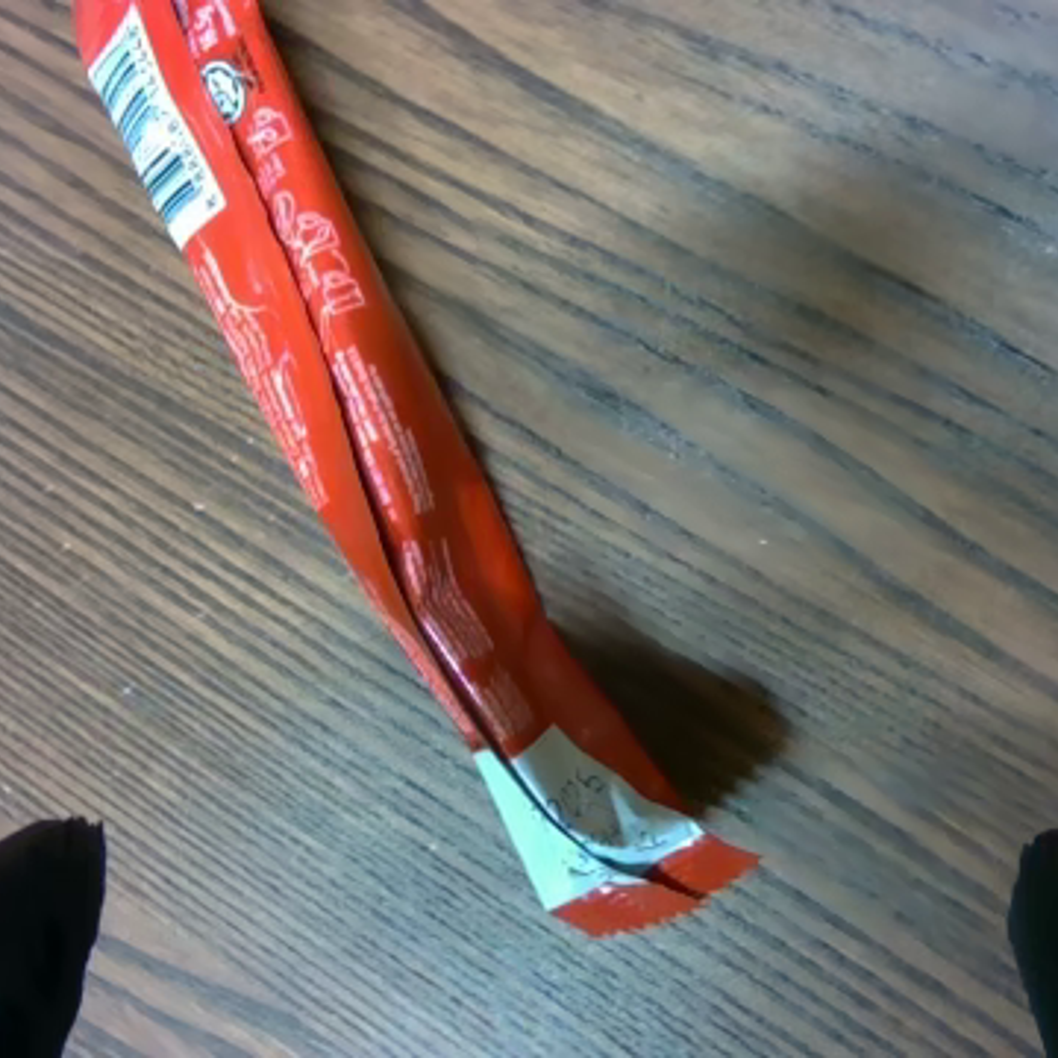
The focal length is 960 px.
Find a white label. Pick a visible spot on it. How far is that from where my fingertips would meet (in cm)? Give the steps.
Where the fingertips would meet: at (560, 875), depth ≈ 9.5 cm
White label: at (592, 833), depth ≈ 11.9 cm
Forward = object depth − fingertip depth = 11.9 − 9.5 = 2.4 cm
Right of the fingertips ≈ 0.4 cm
Down from the fingertips ≈ 0.4 cm
Distance = √(forward² + right² + down²) = √(2.4² + 0.4² + 0.4²) = 2.5 cm
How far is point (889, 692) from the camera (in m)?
0.13
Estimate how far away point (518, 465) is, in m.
0.14
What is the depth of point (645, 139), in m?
0.12
